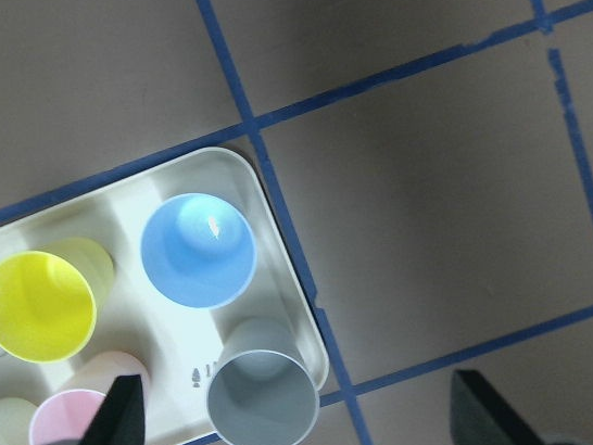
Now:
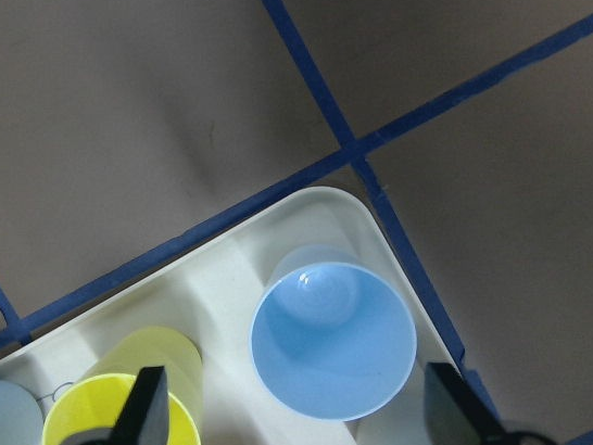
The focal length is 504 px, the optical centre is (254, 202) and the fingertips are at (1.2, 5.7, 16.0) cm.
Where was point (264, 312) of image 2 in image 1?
[161, 232]
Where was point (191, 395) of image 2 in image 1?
[99, 288]
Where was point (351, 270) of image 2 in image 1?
[234, 215]
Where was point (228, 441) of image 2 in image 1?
[128, 337]
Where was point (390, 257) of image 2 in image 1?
[266, 211]
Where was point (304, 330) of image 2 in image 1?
[192, 251]
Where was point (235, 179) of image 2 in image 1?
[158, 133]
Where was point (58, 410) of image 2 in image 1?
out of view
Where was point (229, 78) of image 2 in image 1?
[163, 54]
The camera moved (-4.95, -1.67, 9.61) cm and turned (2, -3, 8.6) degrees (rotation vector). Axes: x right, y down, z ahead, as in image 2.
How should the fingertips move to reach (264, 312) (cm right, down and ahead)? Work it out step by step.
Match in image 1: (161, 232)
Lens distortion: small
Without the rotation = (161, 232) rotated by (-2, 3, -8.6) degrees = (195, 261)
Shift in x = 195 - 264 = -69 px
Pixels from centre = 195 - 254 = -59 px
Depth = (focal length × move right - pixels from centre × move ahead) / shift = (504 × (-4.95) - (-59) × 9.61) / (-69) = (-2494.8 - (-566.99)) / (-69) = -1927.81 / (-69) = 27.9 cm
Right of the camera = (x - centre x) × depth / focal length = (264 - 254) × 27.9 / 504 = 0.6 cm
Down from the camera = (y - centre y) × depth / focal length = (312 - 202) × 27.9 / 504 = 6.1 cm
Offset = (right, down, depth) - fingertips = (0.6, 6.1, 27.9) - (1.2, 5.7, 16.0) = (-0.6, 0.4, 11.9) cm
Between the fingers? no
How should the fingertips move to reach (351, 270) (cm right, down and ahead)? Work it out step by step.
Match in image 1: (234, 215)
Lens distortion: small
Without the rotation = (234, 215) rotated by (-2, 3, -8.6) degrees = (264, 233)
Shift in x = 264 - 351 = -87 px
Pixels from centre = 264 - 254 = 10 px
Depth = (focal length × move right - pixels from centre × move ahead) / shift = (504 × (-4.95) - 10 × 9.61) / (-87) = (-2494.8 - 96.1) / (-87) = -2590.9 / (-87) = 29.8 cm
Right of the camera = (x - centre x) × depth / focal length = (351 - 254) × 29.8 / 504 = 5.7 cm
Down from the camera = (y - centre y) × depth / focal length = (270 - 202) × 29.8 / 504 = 4.0 cm
Offset = (right, down, depth) - fingertips = (5.7, 4.0, 29.8) - (1.2, 5.7, 16.0) = (4.5, -1.7, 13.8) cm
Between the fingers? no
